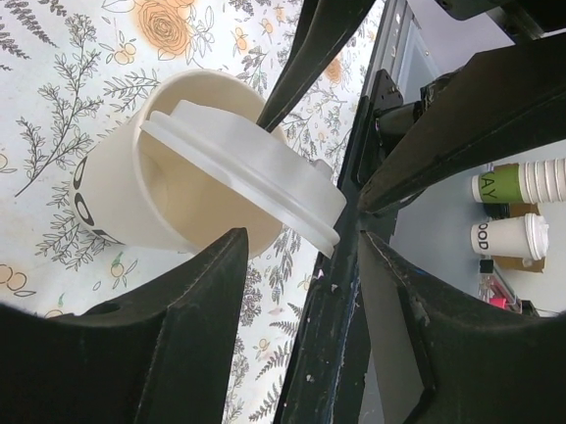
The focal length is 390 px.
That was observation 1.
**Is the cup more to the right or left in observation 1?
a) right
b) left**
a

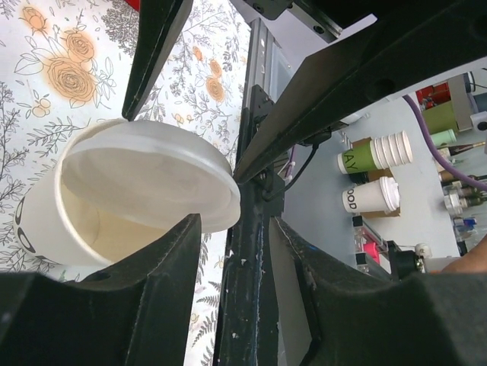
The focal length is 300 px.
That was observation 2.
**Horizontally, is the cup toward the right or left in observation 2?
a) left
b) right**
b

